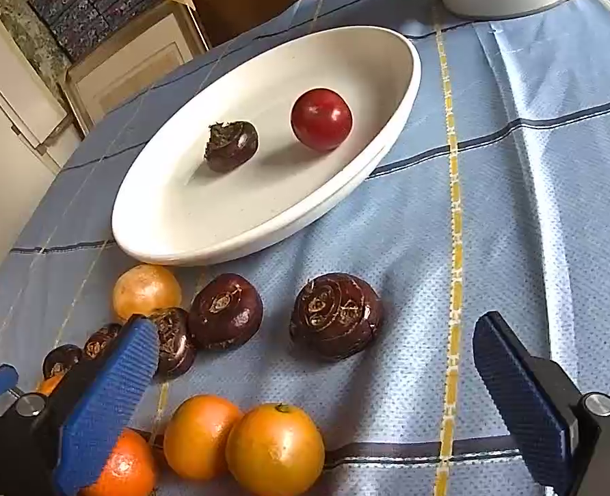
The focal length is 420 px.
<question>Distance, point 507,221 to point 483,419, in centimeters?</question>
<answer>Around 9.3 cm</answer>
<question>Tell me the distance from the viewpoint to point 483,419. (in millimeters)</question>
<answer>Around 136 mm</answer>
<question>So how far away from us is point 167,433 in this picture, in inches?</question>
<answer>Around 6.5 in</answer>
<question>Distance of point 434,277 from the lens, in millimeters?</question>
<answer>Around 183 mm</answer>
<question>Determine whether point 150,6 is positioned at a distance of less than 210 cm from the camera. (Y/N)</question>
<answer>Y</answer>
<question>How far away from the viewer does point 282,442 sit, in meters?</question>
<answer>Around 0.138 m</answer>
